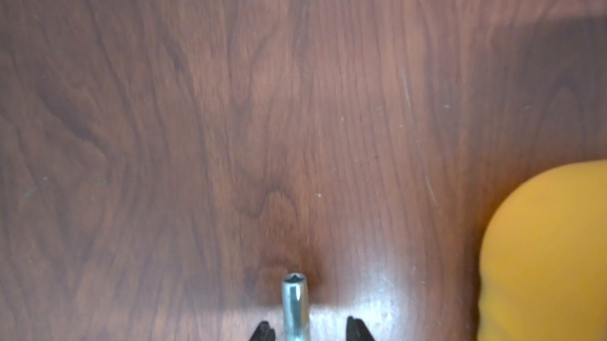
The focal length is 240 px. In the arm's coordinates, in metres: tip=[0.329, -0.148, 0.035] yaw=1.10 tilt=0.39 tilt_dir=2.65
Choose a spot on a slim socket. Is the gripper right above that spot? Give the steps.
Slim socket: pixel (295, 305)
Where the gripper would land: (314, 294)
Gap right in the picture ≈ -0.008 m
Gap up in the picture ≈ 0.000 m
Picture right, in the arm's axes = (cos(yaw), sin(yaw)) = (cos(1.10), sin(1.10)) = (0.454, 0.891)
Picture up, in the arm's axes = (-sin(yaw), cos(yaw)) = (-0.891, 0.454)
Move = gap right × picture right + gap up × picture up = -0.008 × (0.454, 0.891) + 0.000 × (-0.891, 0.454) = (-0.004, -0.007) m
Target = tip + move = (0.329, -0.148) + (-0.004, -0.007) = (0.325, -0.155) m
Distance to move = √((-0.004)² + (-0.007)²) = 0.008 m
Lined up (within 0.02 m)? 0.008 < 0.02, so yes
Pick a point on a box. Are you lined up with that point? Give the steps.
Box: pixel (552, 267)
Where the gripper would land: (314, 294)
Gap right in the picture ≈ 0.074 m
Gap up in the picture ≈ 0.030 m
Picture right, in the arm's axes = (cos(yaw), sin(yaw)) = (cos(1.10), sin(1.10)) = (0.454, 0.891)
Picture up, in the arm's axes = (-sin(yaw), cos(yaw)) = (-0.891, 0.454)
Move = gap right × picture right + gap up × picture up = 0.074 × (0.454, 0.891) + 0.030 × (-0.891, 0.454) = (0.007, 0.080) m
Target = tip + move = (0.329, -0.148) + (0.007, 0.080) = (0.336, -0.068) m
Distance to move = √(0.007² + 0.080²) = 0.080 m
Lined up (within 0.02 m)? 0.080 ≥ 0.02, so no
